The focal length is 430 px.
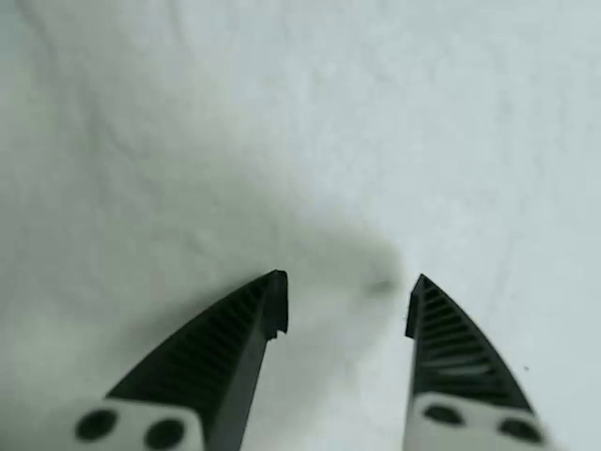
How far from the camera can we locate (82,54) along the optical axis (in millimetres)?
119

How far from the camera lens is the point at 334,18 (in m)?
0.125

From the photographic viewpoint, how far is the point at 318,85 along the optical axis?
0.126m

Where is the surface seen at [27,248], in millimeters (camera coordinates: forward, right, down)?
(123, -77, 8)

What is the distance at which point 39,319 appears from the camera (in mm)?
125

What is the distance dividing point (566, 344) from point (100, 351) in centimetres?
15.0

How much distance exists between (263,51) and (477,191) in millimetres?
78

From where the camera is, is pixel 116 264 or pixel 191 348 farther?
pixel 116 264

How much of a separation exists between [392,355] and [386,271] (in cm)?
2.8

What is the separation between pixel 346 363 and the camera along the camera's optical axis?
136mm

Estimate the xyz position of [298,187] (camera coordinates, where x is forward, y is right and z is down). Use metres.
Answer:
(0.129, 0.001, -0.010)

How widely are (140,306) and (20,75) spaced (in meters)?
0.073

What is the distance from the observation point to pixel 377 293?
0.441ft

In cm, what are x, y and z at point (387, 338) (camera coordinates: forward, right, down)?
(13.6, 2.9, 3.8)

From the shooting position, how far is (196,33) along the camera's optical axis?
0.121 metres

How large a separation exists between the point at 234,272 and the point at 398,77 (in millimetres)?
77

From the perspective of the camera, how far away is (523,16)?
0.130m

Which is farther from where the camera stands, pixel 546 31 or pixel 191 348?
pixel 546 31

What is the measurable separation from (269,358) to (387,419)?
44mm

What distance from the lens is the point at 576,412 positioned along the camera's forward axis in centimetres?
14.6
